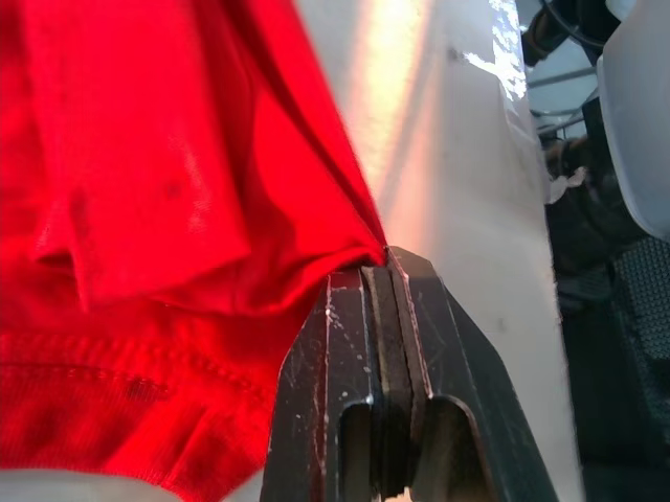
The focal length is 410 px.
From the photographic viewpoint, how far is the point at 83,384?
93 mm

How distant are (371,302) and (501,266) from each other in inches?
3.70

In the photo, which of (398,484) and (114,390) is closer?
(398,484)

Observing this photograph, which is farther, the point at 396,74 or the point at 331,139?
the point at 396,74

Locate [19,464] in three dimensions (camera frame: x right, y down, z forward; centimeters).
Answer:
(-6.7, 4.5, 8.6)

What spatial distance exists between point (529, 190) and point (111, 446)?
172 millimetres

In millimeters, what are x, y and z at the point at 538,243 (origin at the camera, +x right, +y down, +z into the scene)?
(81, -2, 164)

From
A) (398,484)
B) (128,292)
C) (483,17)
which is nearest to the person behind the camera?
(398,484)

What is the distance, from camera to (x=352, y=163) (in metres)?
0.098

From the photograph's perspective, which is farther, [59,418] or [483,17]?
[483,17]

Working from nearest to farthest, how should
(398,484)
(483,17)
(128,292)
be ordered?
(398,484) → (128,292) → (483,17)

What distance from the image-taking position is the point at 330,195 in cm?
9.5

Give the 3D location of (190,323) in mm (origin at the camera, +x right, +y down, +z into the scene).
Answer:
(-35, 18, 98)

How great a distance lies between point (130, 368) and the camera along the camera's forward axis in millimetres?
96

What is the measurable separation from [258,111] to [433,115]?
0.085 metres

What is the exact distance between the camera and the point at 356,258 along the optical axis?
0.284 feet

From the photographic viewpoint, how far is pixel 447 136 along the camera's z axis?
0.532ft

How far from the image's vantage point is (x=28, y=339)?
9.2 cm

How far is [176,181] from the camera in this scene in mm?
88

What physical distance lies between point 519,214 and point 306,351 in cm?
13.2

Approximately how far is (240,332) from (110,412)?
0.112 feet

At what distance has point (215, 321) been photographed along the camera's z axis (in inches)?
3.83
